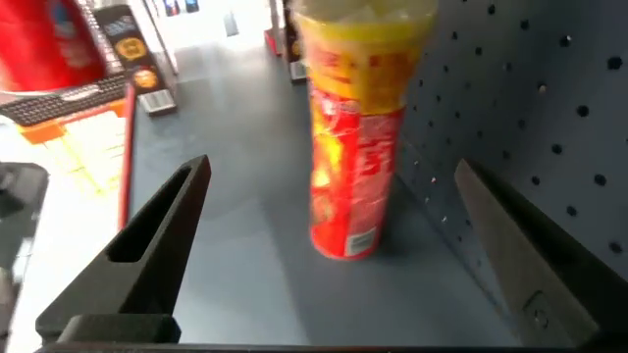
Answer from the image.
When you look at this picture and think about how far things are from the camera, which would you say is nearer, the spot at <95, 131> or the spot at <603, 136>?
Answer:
the spot at <603, 136>
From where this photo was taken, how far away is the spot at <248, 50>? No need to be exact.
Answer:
606 mm
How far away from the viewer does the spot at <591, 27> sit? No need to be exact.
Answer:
148 mm
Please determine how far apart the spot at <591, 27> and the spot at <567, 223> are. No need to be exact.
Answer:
102 mm
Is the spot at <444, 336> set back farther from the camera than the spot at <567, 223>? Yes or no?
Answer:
yes
